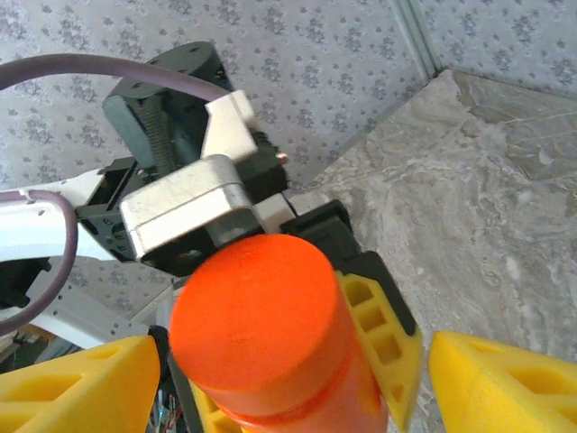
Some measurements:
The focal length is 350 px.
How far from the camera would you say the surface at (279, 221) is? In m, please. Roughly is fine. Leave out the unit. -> 0.18
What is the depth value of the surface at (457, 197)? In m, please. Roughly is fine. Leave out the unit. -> 0.54
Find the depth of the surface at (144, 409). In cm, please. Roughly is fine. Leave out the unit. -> 9
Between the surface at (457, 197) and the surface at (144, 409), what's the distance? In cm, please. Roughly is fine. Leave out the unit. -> 55
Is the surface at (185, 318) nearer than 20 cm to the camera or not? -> yep
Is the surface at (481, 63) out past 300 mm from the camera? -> yep
